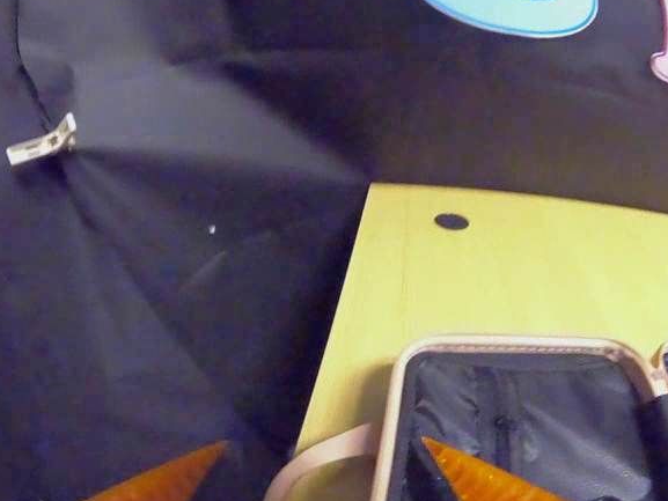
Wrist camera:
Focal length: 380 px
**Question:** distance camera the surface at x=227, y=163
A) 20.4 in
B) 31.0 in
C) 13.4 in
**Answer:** A)

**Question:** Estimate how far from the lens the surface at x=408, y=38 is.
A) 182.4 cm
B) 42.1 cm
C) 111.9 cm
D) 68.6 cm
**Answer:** B)

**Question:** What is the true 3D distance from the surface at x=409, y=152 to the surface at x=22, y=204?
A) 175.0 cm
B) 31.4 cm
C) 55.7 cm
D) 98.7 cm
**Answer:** C)

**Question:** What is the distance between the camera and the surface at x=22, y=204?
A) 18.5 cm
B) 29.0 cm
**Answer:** B)

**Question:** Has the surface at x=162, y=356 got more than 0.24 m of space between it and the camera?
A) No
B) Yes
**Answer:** B)

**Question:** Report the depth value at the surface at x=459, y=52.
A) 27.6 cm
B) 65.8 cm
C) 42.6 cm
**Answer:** C)

